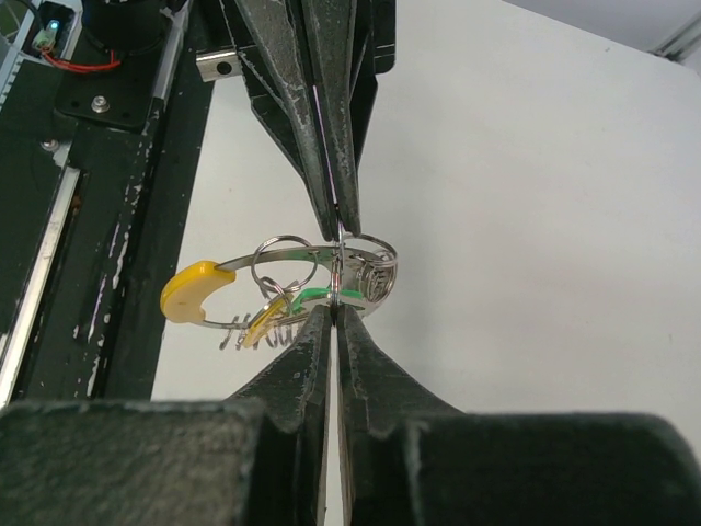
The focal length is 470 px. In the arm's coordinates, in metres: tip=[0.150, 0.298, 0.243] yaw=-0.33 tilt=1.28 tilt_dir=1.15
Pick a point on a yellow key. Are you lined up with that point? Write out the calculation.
Yellow key: pixel (200, 278)
Going straight down, the gripper lands at: (251, 395)
Offset right in the picture ≈ -0.043 m
Offset up in the picture ≈ 0.022 m
Picture right, in the arm's axes = (cos(yaw), sin(yaw)) = (cos(-0.33), sin(-0.33)) = (0.946, -0.324)
Picture up, in the arm's axes = (-sin(yaw), cos(yaw)) = (0.324, 0.946)
Move = offset right × picture right + offset up × picture up = -0.043 × (0.946, -0.324) + 0.022 × (0.324, 0.946) = (-0.034, 0.035) m
Target = tip + move = (0.150, 0.298) + (-0.034, 0.035) = (0.116, 0.333) m
Length of the move = √((-0.034)² + 0.035²) = 0.049 m
Lined up (within 0.02 m)? 0.049 ≥ 0.02, so no
